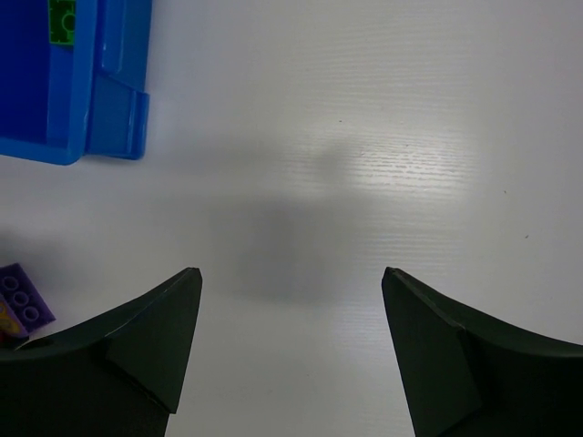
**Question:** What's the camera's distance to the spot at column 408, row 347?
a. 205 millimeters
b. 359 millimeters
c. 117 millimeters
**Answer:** c. 117 millimeters

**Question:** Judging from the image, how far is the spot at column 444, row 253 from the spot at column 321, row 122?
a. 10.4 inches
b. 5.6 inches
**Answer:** b. 5.6 inches

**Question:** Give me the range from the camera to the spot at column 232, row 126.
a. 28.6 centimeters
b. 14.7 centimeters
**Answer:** a. 28.6 centimeters

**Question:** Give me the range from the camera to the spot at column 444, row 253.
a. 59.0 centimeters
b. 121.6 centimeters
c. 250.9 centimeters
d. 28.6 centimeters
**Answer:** d. 28.6 centimeters

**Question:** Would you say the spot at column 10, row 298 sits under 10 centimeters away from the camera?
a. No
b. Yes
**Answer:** a. No

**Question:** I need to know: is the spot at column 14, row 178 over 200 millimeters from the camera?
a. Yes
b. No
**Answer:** a. Yes

